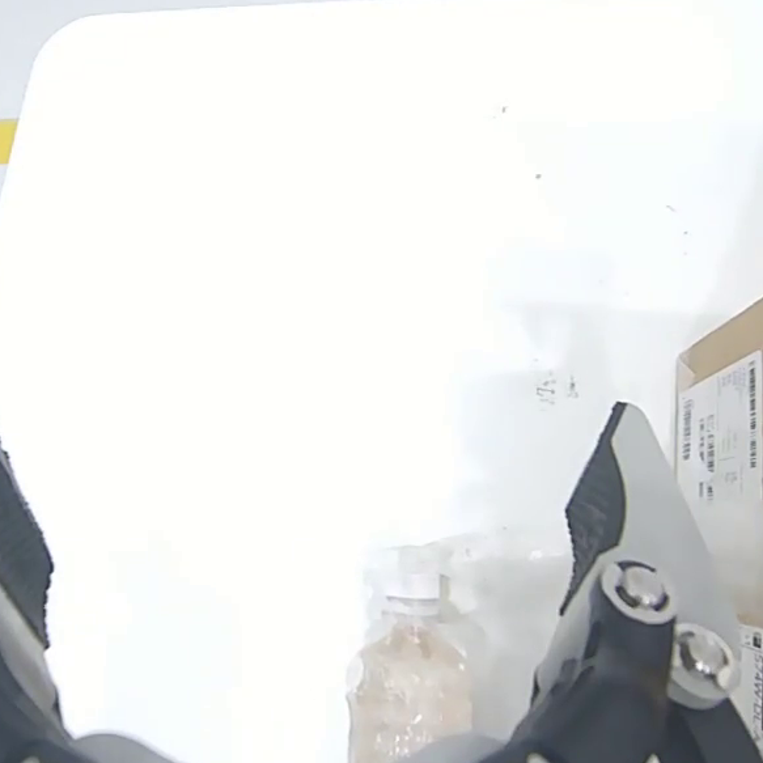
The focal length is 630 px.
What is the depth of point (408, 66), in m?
0.451
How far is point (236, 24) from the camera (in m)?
0.488
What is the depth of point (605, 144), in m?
0.411
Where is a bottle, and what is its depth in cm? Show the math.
Location: (411, 682)
Opposite edges: (351, 673), (469, 673)
Span in the image = 469 − 351 = 118 px
Physical span ≈ 6.2 cm
Distance = focal length × physical span ÷ span in the image = 630 × 6.2 ÷ 118 = 33.1 cm
